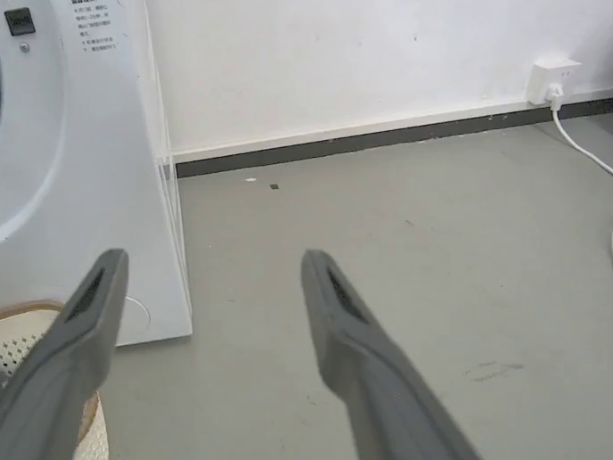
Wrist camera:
- Give a pixel on a washing machine, and its distance along the optical axis in cm.
= (x=65, y=144), 41 cm
- Is the spot at (x=180, y=396) farther from the camera than the spot at (x=119, y=199)? Answer yes or no.
= yes
- does the camera sit more than 17 cm from the spot at (x=61, y=63)
Answer yes or no.
= yes
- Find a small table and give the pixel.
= not in this picture
